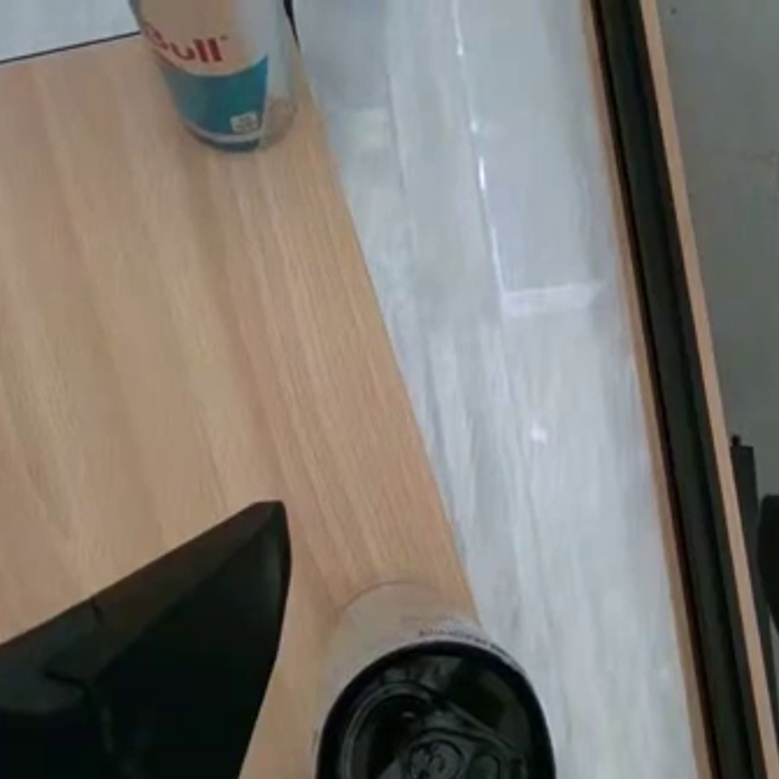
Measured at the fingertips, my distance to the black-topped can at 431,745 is 7.7 cm.
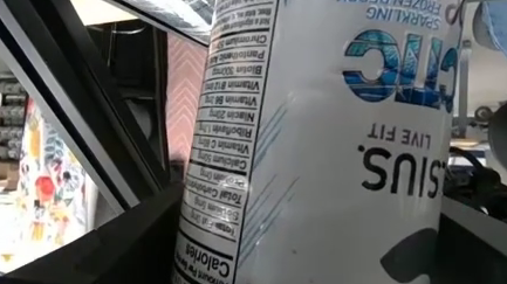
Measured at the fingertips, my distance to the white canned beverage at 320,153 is 4.3 cm.
